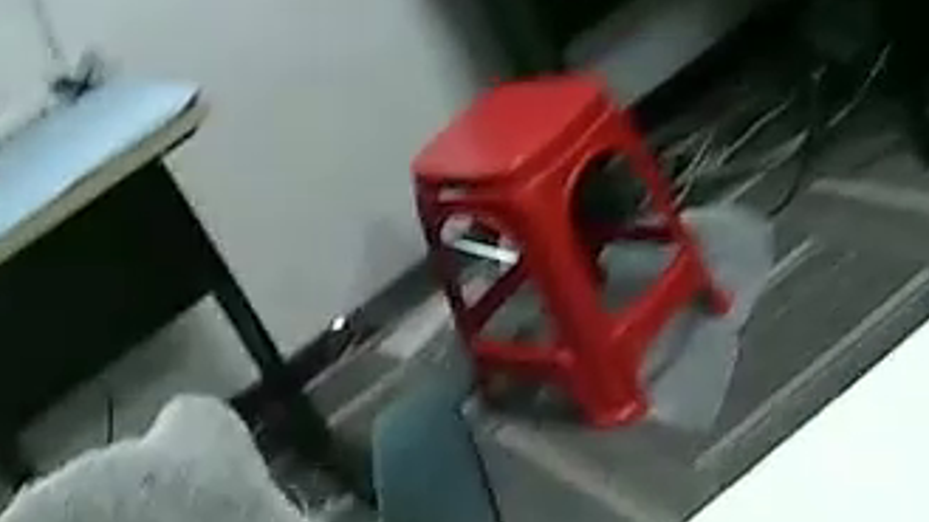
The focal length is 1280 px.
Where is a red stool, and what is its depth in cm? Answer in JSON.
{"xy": [506, 170], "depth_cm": 179.6}
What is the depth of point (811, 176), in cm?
218.2
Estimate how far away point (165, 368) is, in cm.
221.1
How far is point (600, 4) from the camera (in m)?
2.23
